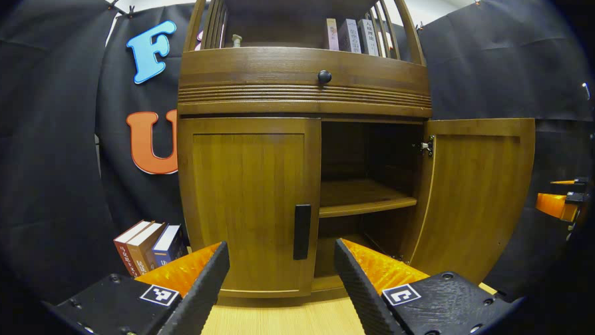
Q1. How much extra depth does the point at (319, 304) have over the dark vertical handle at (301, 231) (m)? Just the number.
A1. 0.116

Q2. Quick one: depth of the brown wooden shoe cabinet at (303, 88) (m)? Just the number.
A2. 0.362

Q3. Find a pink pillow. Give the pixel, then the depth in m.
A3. not in this picture

